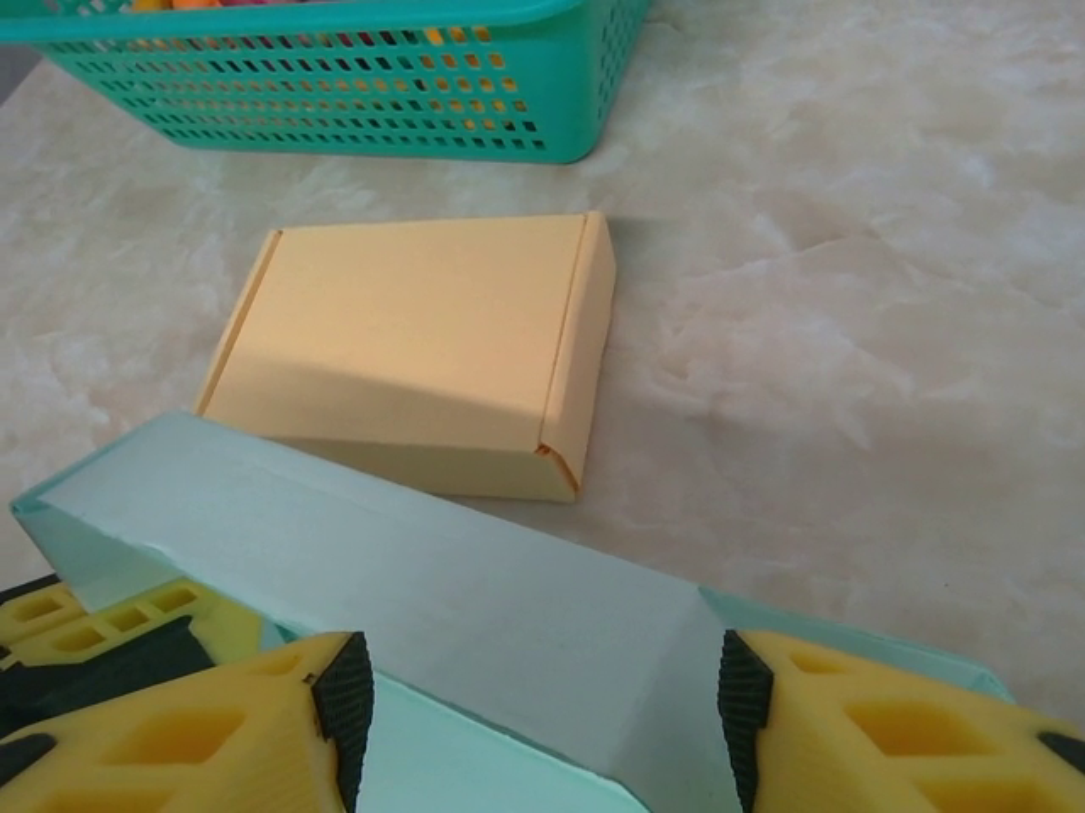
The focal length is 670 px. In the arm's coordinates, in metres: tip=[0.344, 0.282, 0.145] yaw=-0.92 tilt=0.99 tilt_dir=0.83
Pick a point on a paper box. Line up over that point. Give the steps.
Paper box: at (578, 651)
Where the gripper would land: (576, 682)
Offset right in the image ≈ -0.001 m
Offset up in the image ≈ 0.006 m
Image right, in the arm's axes = (cos(yaw), sin(yaw)) = (cos(-0.92), sin(-0.92)) = (0.606, -0.796)
Image up, in the arm's axes = (-sin(yaw), cos(yaw)) = (0.796, 0.606)
Move = offset right · image right + offset up · image up = -0.001 · (0.606, -0.796) + 0.006 · (0.796, 0.606) = (0.004, 0.004) m
New position = tip + move = (0.344, 0.282) + (0.004, 0.004) = (0.348, 0.286) m
Distance to move = √(0.004² + 0.004²) = 0.006 m
Lined up already (within 0.02 m)? 0.006 < 0.02, so yes
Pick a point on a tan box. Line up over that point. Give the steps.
Tan box: at (424, 356)
Where the gripper would land: (576, 682)
Offset right in the image ≈ -0.069 m
Offset up in the image ≈ 0.123 m
Image right, in the arm's axes = (cos(yaw), sin(yaw)) = (cos(-0.92), sin(-0.92)) = (0.606, -0.796)
Image up, in the arm's axes = (-sin(yaw), cos(yaw)) = (0.796, 0.606)
Move = offset right · image right + offset up · image up = -0.069 · (0.606, -0.796) + 0.123 · (0.796, 0.606) = (0.056, 0.129) m
New position = tip + move = (0.344, 0.282) + (0.056, 0.129) = (0.400, 0.411) m
Distance to move = √(0.056² + 0.129²) = 0.141 m
Lined up already (within 0.02 m)? 0.141 ≥ 0.02, so no
